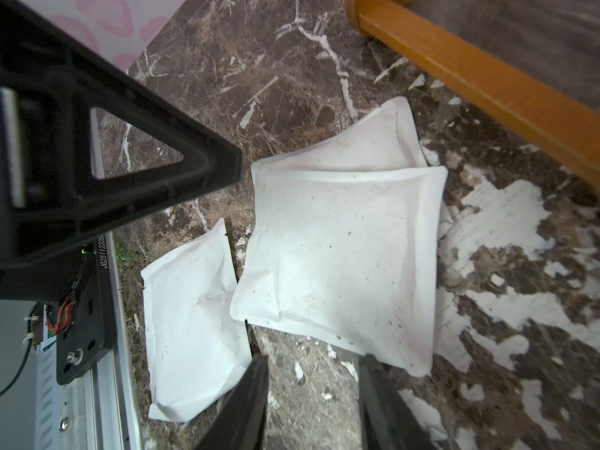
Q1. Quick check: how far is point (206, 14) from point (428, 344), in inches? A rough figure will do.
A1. 16

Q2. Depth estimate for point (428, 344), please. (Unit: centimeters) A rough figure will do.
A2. 12

